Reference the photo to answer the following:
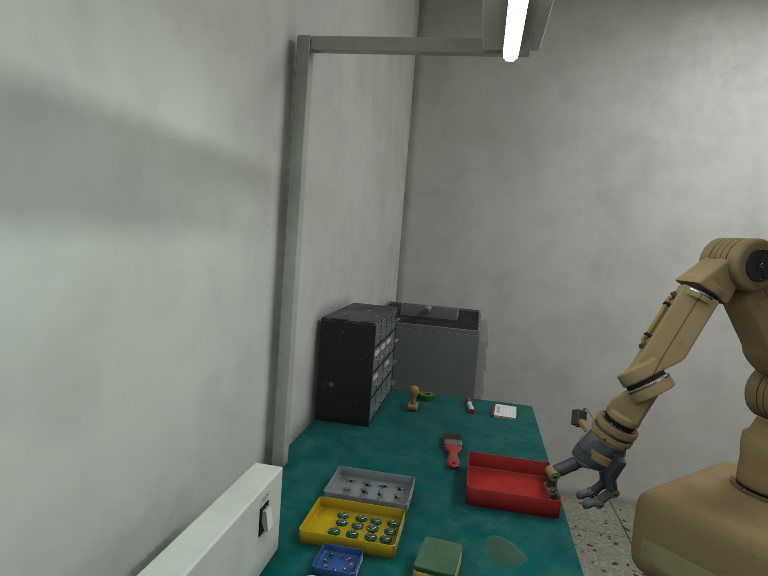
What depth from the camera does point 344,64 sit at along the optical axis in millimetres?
1591

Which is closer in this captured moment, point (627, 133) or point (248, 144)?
point (248, 144)

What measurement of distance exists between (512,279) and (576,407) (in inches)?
29.65

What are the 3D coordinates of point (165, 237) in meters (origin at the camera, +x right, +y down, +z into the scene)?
(-0.310, -0.072, 0.777)

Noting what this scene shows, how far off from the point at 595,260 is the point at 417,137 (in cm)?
112.9

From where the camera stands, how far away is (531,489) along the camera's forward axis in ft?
4.018

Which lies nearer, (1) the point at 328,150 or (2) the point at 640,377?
(2) the point at 640,377

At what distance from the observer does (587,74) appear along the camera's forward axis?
108.38 inches

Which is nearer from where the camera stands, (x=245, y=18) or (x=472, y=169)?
(x=245, y=18)

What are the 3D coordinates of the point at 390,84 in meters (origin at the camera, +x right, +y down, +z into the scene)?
(0.027, -0.854, 2.300)

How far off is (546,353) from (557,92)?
1344 millimetres

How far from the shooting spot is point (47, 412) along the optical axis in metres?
0.589

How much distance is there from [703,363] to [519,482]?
1987 mm

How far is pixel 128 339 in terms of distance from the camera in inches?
28.17

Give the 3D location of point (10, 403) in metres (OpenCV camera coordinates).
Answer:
(-0.369, 0.114, 0.540)

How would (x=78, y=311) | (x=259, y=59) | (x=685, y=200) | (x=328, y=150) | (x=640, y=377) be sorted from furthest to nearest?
(x=685, y=200) → (x=328, y=150) → (x=259, y=59) → (x=640, y=377) → (x=78, y=311)

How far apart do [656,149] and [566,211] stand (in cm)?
51.8

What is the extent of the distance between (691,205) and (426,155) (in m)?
1.347

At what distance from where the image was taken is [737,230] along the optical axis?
268.5cm

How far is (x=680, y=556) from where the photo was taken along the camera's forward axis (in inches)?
30.58

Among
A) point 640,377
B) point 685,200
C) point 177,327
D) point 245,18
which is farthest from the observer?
point 685,200

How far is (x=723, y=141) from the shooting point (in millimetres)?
2667

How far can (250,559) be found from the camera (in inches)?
31.61
